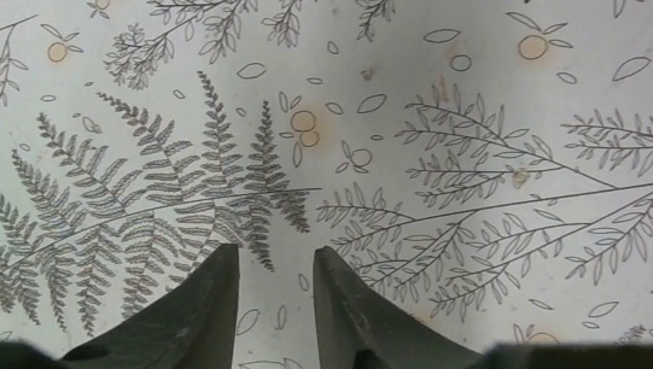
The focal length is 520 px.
**Question:** Find the distance between the spot at (134, 40) and the spot at (522, 127). [centimeters]
**Answer:** 14.4

**Question:** If I drew a straight line from the spot at (152, 104) to the spot at (163, 276), how long would it be (centimeters)?
**Answer:** 6.7

**Question:** At what distance from the camera does the spot at (196, 299) appear (centimeters)?
**Answer:** 9.8

**Question:** How far does the spot at (480, 50) lie from the point of view of this shot (centimeters)?
**Answer:** 17.8

**Question:** Find the real distance, not the image one, between the spot at (365, 92) and the spot at (480, 50). [centimeters]
**Answer:** 4.0

**Question:** What's the depth of the spot at (134, 40) in this frame (centimeters)?
**Answer:** 19.7

**Question:** I want to know how far the spot at (522, 127) is from the camera. [centimeters]
**Answer:** 17.6

